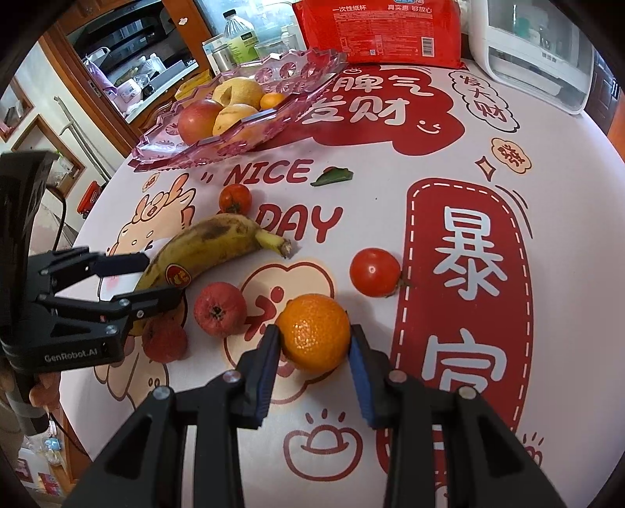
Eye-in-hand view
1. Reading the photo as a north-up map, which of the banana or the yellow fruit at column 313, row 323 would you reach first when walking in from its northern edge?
the banana
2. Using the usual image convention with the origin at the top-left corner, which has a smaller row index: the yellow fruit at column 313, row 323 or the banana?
the banana
